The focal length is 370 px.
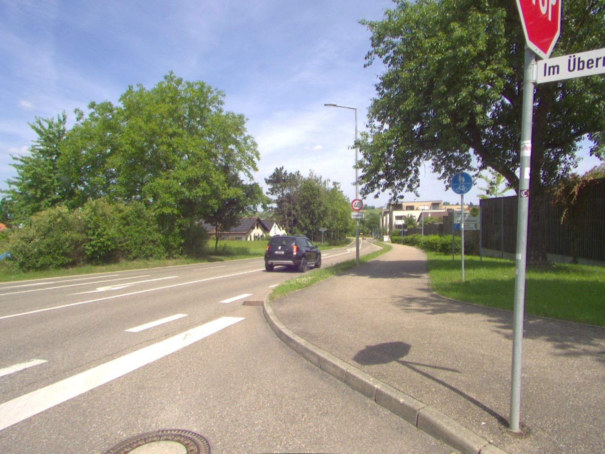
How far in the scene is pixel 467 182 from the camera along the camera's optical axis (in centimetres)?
1034

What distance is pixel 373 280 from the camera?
11.9 metres

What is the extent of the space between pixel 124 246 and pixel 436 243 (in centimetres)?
2214

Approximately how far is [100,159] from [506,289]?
23.0m

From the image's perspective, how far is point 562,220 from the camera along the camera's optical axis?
15631mm

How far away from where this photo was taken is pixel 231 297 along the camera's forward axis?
9495mm

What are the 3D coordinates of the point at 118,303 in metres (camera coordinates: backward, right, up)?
(-8.33, -4.20, -1.67)

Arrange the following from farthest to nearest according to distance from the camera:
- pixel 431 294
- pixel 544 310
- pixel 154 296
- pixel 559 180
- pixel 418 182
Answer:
pixel 559 180 → pixel 418 182 → pixel 154 296 → pixel 431 294 → pixel 544 310

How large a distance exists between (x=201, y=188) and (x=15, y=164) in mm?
11762

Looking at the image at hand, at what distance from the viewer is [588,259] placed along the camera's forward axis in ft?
49.4

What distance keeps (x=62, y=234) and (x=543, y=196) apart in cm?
1828

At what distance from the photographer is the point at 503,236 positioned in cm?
2182

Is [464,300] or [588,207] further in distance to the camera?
[588,207]

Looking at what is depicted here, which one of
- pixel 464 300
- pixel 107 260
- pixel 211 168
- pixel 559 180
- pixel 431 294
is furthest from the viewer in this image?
pixel 211 168

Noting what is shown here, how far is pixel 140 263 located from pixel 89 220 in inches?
127

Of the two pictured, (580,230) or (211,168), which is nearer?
(580,230)

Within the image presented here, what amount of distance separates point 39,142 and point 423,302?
28.0m

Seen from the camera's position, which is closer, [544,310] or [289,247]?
[544,310]

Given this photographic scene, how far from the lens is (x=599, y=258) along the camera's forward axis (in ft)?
47.6

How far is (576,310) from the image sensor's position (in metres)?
5.50

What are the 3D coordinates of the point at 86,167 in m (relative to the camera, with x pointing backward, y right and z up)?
(-23.32, -13.73, 3.66)

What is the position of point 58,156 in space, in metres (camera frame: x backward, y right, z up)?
(-24.77, -16.45, 4.55)

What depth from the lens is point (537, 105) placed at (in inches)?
103
